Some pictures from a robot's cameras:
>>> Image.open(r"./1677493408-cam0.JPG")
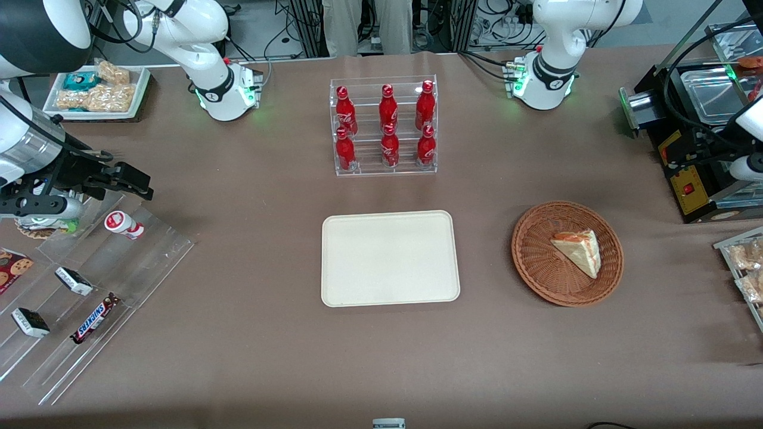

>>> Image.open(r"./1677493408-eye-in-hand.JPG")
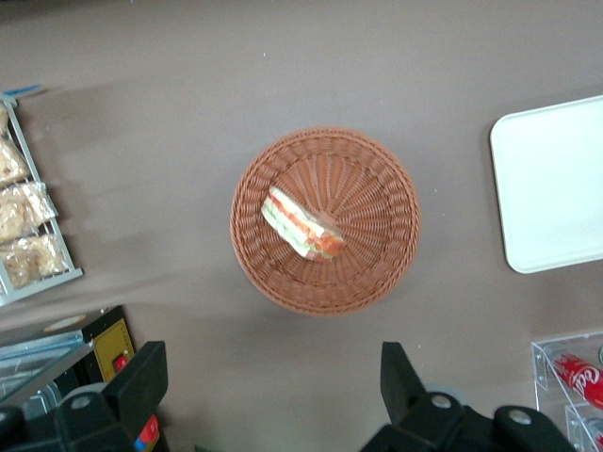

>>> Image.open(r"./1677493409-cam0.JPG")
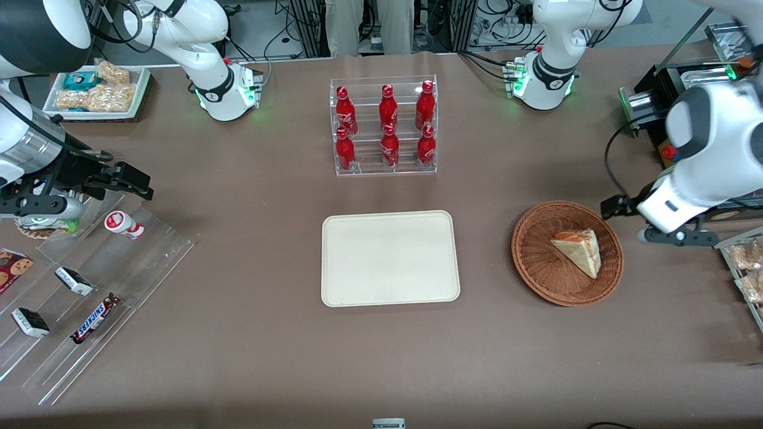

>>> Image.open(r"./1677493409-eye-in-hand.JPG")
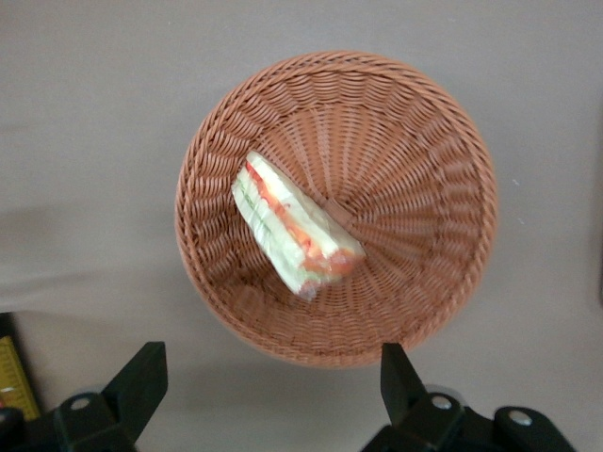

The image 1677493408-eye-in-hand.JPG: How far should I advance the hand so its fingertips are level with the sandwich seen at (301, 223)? That'd be 356 mm.
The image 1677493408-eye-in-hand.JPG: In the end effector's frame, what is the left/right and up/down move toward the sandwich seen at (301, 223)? About 11 mm right and 4 mm up.
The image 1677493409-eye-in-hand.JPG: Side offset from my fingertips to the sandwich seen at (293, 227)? About 5 mm right, I think.
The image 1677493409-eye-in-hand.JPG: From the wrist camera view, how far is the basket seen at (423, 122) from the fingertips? I'd put it at 257 mm.
